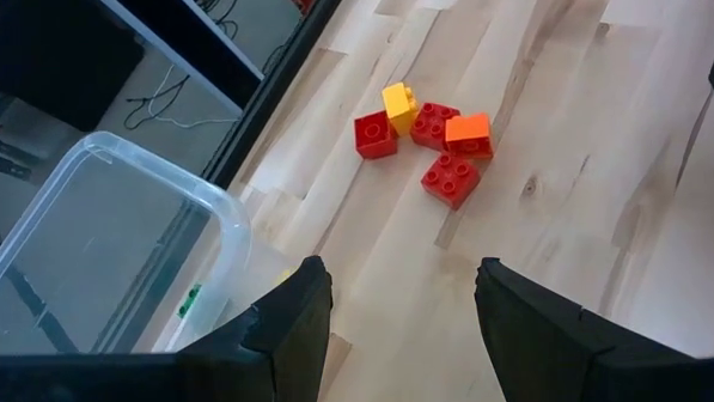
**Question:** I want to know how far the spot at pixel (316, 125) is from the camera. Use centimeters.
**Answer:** 39.4

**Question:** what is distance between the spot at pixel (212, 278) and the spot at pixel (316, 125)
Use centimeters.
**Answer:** 24.4

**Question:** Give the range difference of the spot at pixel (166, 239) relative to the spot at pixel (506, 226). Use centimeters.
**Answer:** 7.9

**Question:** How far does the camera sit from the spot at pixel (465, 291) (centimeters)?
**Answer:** 27.4

